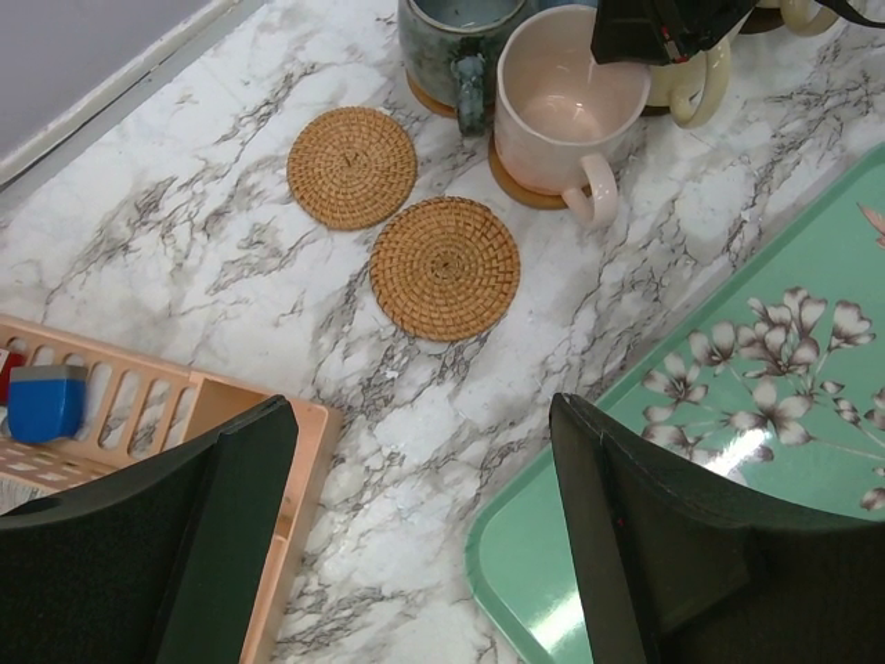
Prompt: How wide does the woven coaster at (444,269) measure?
Response: 0.106 metres

Prompt: Estimate how far from the lens the woven coaster at (444,269) is.
Response: 0.390 metres

